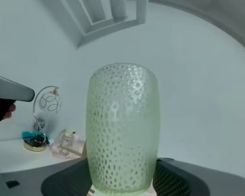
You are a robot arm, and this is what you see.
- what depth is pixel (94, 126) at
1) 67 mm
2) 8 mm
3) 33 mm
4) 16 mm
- 1) 67 mm
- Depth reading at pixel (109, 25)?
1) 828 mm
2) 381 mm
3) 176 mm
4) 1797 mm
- 1) 828 mm
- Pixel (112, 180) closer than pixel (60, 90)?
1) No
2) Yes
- 2) Yes
